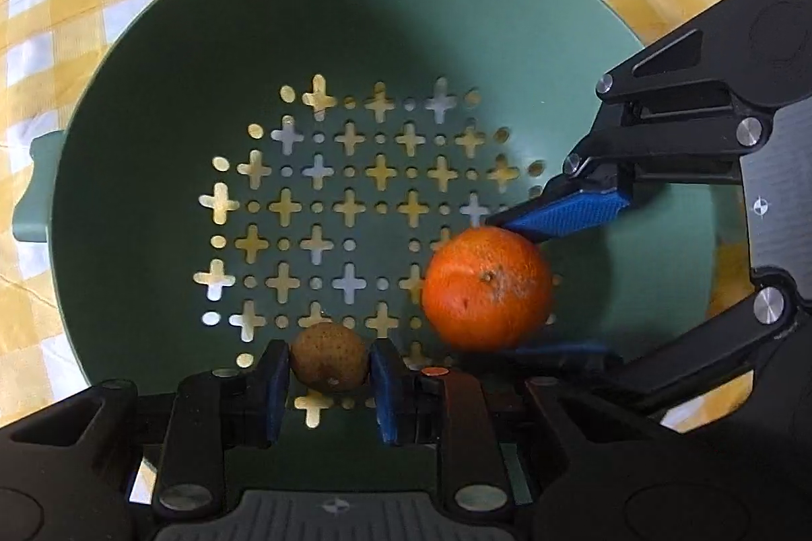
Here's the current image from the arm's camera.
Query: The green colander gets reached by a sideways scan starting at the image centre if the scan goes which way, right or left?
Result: left
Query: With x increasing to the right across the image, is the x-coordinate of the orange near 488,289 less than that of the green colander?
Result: no
